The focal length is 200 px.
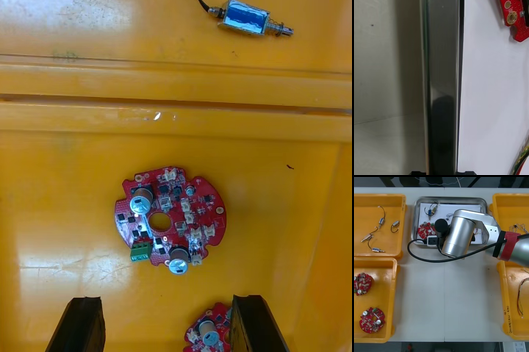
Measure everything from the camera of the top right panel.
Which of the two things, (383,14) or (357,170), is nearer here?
(383,14)

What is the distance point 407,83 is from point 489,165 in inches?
3.41

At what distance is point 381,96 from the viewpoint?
3.70 inches

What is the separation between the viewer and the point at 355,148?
0.326 feet

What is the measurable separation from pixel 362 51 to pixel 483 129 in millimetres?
83

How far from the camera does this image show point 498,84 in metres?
0.116

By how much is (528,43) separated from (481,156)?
3.05 inches

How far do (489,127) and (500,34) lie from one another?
57 millimetres

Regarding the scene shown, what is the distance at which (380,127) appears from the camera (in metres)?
0.100

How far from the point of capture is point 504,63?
112 millimetres

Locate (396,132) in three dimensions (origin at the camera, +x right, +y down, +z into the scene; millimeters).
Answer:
(-23, 23, 104)

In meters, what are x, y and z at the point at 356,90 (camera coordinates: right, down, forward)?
(-0.038, 0.001, 0.089)

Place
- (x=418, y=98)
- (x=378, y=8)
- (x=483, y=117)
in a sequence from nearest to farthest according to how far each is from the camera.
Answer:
(x=378, y=8), (x=418, y=98), (x=483, y=117)

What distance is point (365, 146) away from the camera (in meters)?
0.101

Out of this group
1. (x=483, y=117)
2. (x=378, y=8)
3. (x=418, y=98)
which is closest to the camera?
(x=378, y=8)

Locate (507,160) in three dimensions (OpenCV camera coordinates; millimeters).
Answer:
(48, 52, 143)

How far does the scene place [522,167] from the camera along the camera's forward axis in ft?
0.497

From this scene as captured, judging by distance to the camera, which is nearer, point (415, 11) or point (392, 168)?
point (415, 11)

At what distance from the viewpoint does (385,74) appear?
91 millimetres

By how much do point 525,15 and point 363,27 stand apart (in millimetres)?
82

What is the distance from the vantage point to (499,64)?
0.365ft

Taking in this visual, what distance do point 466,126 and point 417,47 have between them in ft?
0.185

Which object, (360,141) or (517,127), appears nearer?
(360,141)
